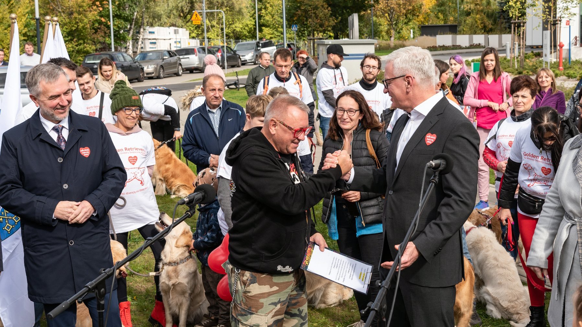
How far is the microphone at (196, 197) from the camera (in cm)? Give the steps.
Opposite edges: (177, 202), (215, 197)
Real span across the line of sight ≈ 22.4 cm
Span in pixels = √((215 - 177)² + (202 - 197)²) = 38 px
Focal length ≈ 540 px
Depth = focal length × real span / span in pixels = 540 × 22.4 / 38 = 318.3 cm
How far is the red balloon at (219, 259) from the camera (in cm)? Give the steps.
Opposite edges: (221, 244), (221, 274)
Real span across the line of sight ≈ 22.2 cm
Span in pixels = 274 - 244 = 30 px
Depth = focal length × real span / span in pixels = 540 × 22.2 / 30 = 399.6 cm
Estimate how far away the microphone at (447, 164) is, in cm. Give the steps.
Opposite edges: (438, 153), (450, 172)
Real span across the line of sight ≈ 11.2 cm
Span in pixels = √((450 - 438)² + (172 - 153)²) = 22 px
Depth = focal length × real span / span in pixels = 540 × 11.2 / 22 = 274.9 cm
